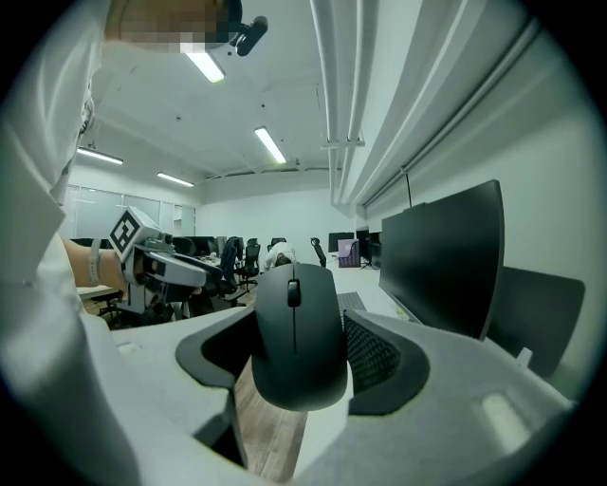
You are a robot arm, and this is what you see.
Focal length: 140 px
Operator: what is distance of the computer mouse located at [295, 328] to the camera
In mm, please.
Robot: 92 millimeters
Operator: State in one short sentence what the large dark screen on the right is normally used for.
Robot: It is used to display images from a computer.
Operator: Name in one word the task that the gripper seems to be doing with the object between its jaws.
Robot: Grasping
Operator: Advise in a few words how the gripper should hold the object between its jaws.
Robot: Grip its sides gently but firmly.
